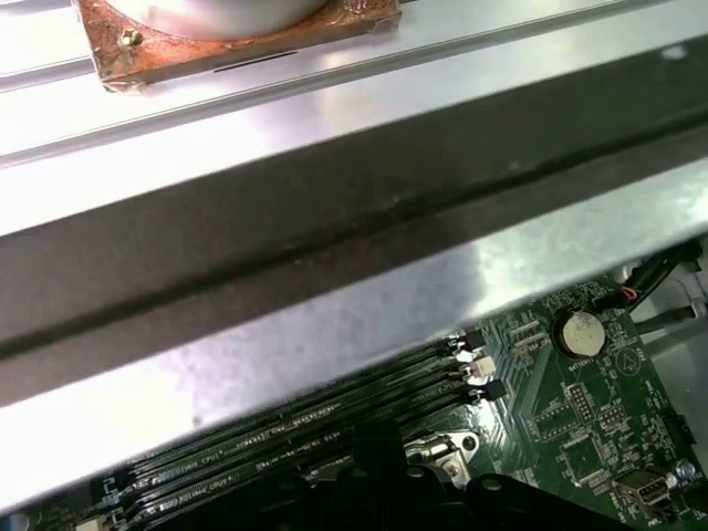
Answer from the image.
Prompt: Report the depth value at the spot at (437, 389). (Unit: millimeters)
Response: 182 millimeters

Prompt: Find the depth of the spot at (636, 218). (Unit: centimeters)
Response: 4.0 centimeters

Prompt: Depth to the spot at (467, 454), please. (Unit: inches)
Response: 7.0 inches

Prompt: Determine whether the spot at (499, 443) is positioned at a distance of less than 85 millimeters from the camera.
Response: no

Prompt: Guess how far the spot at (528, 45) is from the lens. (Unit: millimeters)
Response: 249 millimeters

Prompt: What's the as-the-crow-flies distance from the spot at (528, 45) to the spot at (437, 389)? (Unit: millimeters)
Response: 202 millimeters

